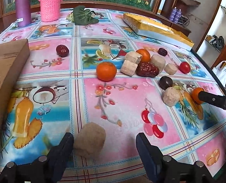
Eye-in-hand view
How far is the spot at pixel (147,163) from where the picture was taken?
That's 7.6cm.
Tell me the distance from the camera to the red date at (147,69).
Maybe 20.1cm.
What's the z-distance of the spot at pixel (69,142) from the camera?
About 9.6cm.
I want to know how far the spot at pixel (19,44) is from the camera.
Around 17.3cm.
